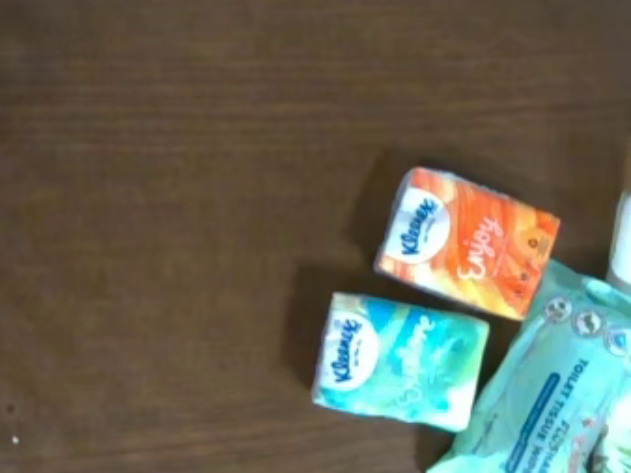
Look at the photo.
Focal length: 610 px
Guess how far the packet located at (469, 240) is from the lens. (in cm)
About 28.3 centimeters
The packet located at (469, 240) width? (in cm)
About 7.3 centimeters
